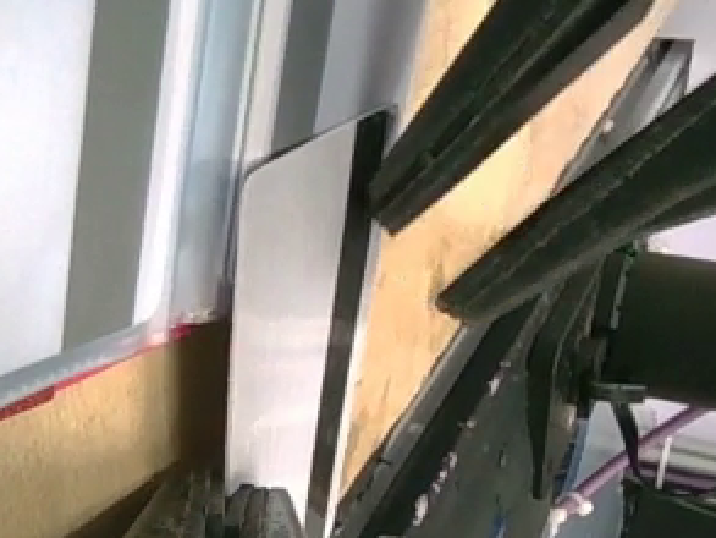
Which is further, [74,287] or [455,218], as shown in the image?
[455,218]

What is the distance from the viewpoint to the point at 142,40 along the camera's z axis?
103 millimetres

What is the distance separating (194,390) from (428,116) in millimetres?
53

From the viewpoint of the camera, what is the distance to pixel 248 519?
0.12m

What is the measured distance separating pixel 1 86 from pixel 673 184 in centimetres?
8.7

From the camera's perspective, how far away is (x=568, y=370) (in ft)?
1.37

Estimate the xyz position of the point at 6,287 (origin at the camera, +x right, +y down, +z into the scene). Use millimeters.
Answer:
(-31, 2, 91)

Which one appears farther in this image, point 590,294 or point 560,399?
point 590,294

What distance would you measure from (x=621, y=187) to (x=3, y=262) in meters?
0.08

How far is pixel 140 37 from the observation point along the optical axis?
0.10m

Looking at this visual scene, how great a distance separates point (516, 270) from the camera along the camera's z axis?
160 mm

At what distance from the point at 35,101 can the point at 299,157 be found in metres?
0.05

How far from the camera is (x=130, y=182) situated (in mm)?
106

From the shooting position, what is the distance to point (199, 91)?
11.6 cm

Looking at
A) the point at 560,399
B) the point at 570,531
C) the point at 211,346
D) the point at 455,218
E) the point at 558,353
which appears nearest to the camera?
the point at 211,346

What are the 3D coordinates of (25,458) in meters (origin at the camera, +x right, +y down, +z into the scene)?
(-0.037, 0.021, 0.115)

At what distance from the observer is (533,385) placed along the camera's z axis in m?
0.38

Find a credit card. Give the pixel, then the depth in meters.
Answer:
(306, 311), 0.155 meters
